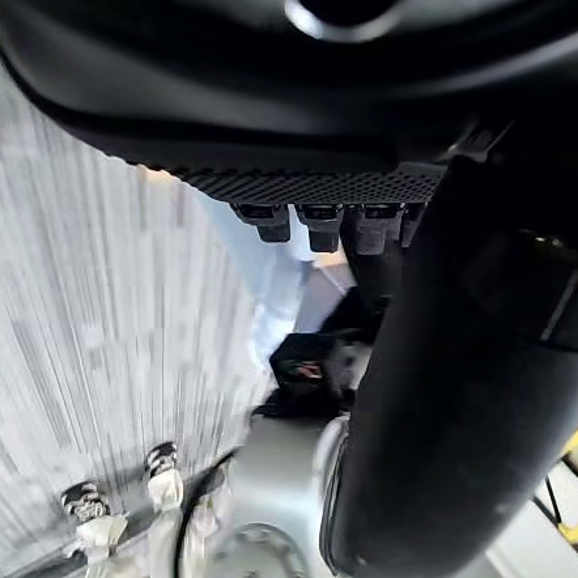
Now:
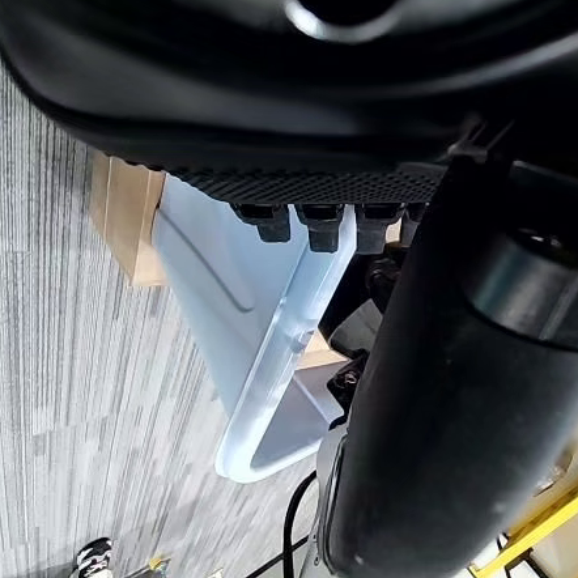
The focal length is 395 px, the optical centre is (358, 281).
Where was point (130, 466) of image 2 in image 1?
[183, 378]
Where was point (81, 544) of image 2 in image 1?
[149, 447]
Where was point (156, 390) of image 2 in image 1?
[196, 306]
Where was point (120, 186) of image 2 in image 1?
hidden
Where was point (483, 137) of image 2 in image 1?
on the gripper
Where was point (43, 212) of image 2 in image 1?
hidden
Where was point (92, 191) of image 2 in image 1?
hidden
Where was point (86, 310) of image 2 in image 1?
[114, 224]
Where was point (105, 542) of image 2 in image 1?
[170, 445]
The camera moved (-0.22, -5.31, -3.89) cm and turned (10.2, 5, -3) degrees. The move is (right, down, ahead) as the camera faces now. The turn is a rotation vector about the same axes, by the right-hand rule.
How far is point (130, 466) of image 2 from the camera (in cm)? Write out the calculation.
Same point in image 1: (183, 378)
Lens distortion: small
Corrected for the turn = (183, 378) rotated by (-10.2, -5, 3) degrees = (120, 452)
Disparity in y = 452 − 466 = -14 px
Pixels from centre = 452 − 281 = 171 px
Depth = (focal length × move down − pixels from centre × move ahead) ÷ disparity = (395 × (-5.31) − 171 × (-3.89)) ÷ (-14) = (-2097.45 − (-665.19)) ÷ (-14) = -1432.26 ÷ (-14) = 102.3 cm
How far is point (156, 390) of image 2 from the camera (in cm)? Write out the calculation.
Same point in image 1: (196, 306)
Lens distortion: small
Corrected for the turn = (196, 306) rotated by (-10.2, -5, 3) degrees = (146, 371)
Disparity in y = 371 − 390 = -19 px
Pixels from centre = 371 − 281 = 90 px
Depth = (focal length × move down − pixels from centre × move ahead) ÷ disparity = (395 × (-5.31) − 90 × (-3.89)) ÷ (-19) = (-2097.45 − (-350.1)) ÷ (-19) = -1747.35 ÷ (-19) = 92.0 cm
